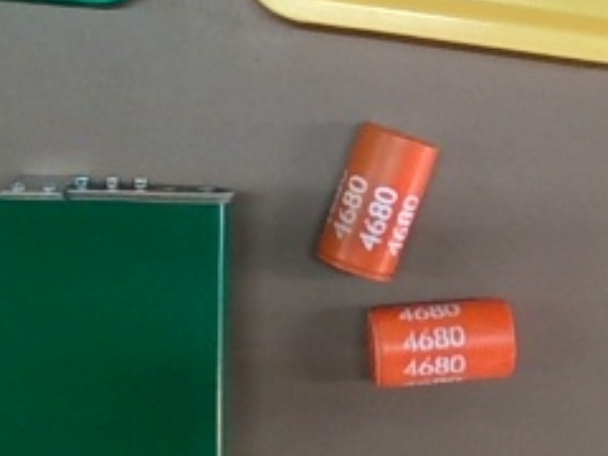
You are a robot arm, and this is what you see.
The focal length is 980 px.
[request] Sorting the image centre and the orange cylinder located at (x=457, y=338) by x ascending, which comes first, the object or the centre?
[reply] the centre
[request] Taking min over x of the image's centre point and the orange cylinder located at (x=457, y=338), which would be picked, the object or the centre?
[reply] the centre
